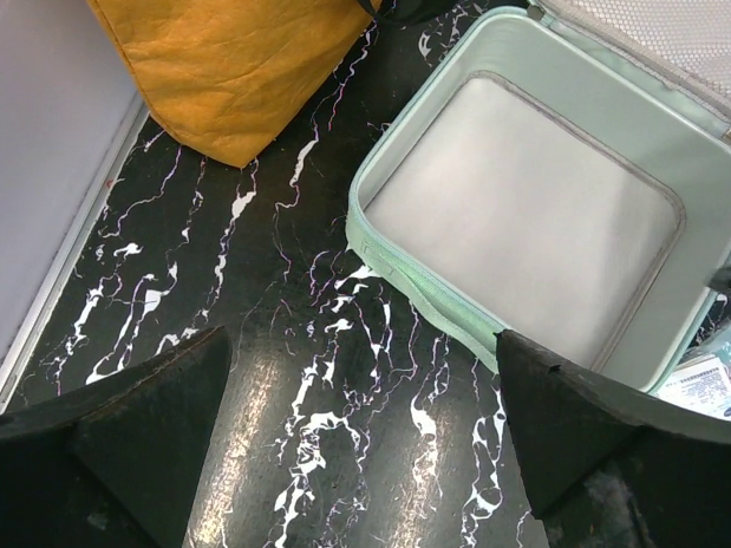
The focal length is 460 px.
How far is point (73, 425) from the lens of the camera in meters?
0.070

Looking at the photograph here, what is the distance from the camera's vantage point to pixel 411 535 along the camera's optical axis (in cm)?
35.3

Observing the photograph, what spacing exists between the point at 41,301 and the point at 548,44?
460 mm

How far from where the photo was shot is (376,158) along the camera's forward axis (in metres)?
0.329

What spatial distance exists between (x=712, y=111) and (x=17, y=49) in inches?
19.50

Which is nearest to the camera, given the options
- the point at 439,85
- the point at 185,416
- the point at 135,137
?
the point at 185,416

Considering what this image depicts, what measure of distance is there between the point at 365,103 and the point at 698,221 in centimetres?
30.5

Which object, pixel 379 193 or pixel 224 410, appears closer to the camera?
pixel 224 410

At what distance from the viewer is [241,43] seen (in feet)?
0.974

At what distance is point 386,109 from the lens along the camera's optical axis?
42.6 cm

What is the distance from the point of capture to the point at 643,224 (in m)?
0.406

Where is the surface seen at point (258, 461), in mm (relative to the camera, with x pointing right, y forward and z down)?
(-84, 359, 147)

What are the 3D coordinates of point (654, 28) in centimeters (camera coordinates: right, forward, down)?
(21.6, 34.1, -18.3)

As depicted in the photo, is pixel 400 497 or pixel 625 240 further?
pixel 625 240

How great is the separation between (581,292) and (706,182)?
131mm

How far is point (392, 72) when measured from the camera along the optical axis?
434mm

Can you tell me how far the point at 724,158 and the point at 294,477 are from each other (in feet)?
1.349

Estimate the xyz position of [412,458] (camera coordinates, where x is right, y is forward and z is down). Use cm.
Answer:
(3.8, 36.5, 14.7)

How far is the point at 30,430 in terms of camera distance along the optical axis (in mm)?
64

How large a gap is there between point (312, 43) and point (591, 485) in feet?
1.090

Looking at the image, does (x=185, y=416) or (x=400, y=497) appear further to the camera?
(x=400, y=497)

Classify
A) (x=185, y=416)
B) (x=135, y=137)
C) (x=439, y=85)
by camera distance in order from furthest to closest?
(x=135, y=137), (x=439, y=85), (x=185, y=416)

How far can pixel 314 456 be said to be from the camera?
362 millimetres
